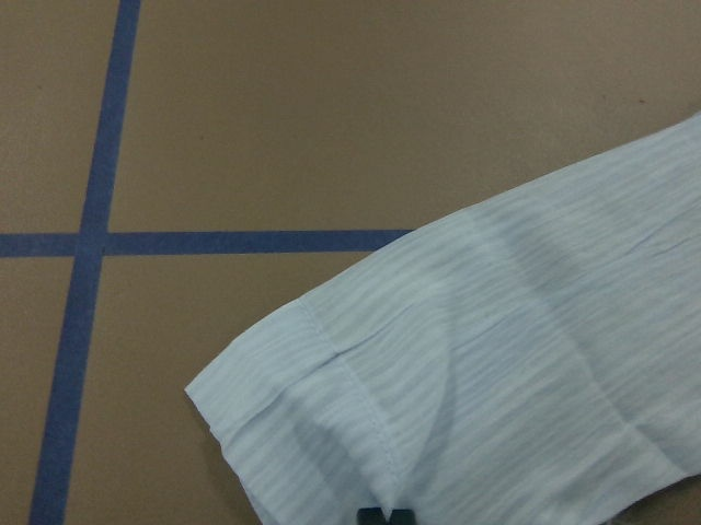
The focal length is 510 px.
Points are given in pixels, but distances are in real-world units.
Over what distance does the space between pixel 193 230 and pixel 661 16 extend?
0.971 feet

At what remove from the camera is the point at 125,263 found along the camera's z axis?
18.9 centimetres

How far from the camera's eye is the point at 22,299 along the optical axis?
179 mm

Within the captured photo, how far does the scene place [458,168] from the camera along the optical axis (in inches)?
8.99

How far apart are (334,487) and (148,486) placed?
0.191 ft

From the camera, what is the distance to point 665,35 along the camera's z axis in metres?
0.291

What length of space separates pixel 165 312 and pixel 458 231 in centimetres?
11.9

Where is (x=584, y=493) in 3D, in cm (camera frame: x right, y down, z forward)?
(7.8, 7.7, 17.1)

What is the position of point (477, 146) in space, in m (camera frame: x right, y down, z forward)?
(0.058, -0.055, 0.236)

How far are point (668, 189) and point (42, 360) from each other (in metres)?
0.270

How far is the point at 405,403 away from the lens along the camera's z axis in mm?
175

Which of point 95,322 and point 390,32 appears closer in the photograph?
point 95,322

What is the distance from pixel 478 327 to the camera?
192 mm

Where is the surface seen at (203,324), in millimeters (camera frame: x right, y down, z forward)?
(-53, 21, 183)

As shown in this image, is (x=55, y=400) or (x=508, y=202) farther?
(x=508, y=202)

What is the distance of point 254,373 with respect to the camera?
0.175 metres

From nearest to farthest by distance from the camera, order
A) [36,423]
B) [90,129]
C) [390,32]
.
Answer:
[36,423], [90,129], [390,32]

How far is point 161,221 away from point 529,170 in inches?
6.36

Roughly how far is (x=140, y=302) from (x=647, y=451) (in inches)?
7.38

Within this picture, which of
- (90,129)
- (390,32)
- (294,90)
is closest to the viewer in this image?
(90,129)

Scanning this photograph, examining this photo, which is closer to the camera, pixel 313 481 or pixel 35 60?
pixel 313 481

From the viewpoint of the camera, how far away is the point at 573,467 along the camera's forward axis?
173mm

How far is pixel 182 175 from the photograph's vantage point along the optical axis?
0.209 metres
